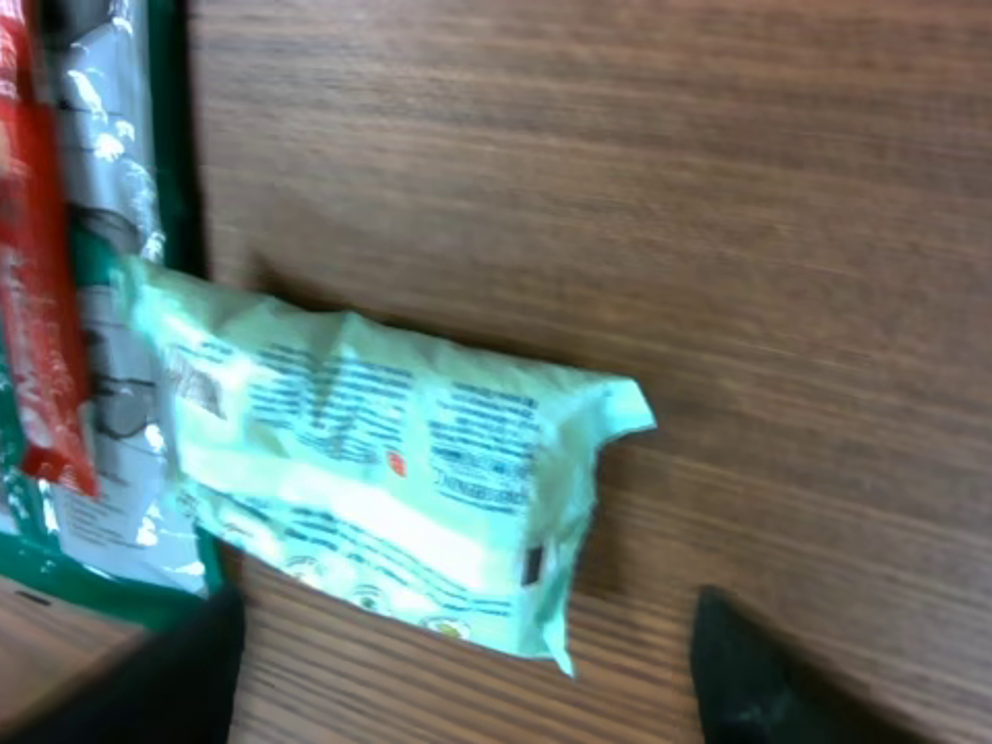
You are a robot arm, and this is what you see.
<question>Does nudging the pale green pouch on its left side, as the camera sees it, move it farther or closer, relative to the red packet at (7, 114)?</question>
<answer>farther</answer>
<question>To have a horizontal scan of the image reach the pale green pouch before the red packet at (7, 114), should it begin at the left or right edge?</question>
<answer>right</answer>
